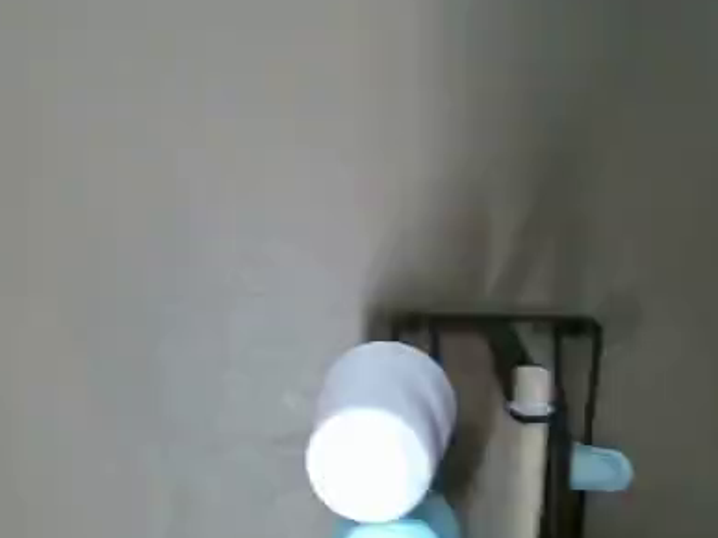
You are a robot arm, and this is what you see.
**Question:** What's the minimum gripper opening that fits around the white cup near (384, 405)? Use cm. Tell me briefly.
**Answer:** In reality, the white cup near (384, 405) is 6.2 centimetres wide.

**Question:** Which is closer to where the photo was taken from, the white cup near (384, 405) or the drying rack near (422, 327)? Answer in a sentence.
**Answer:** Comparing the white cup near (384, 405) and the drying rack near (422, 327), the smaller distance from the camera belongs to the white cup.

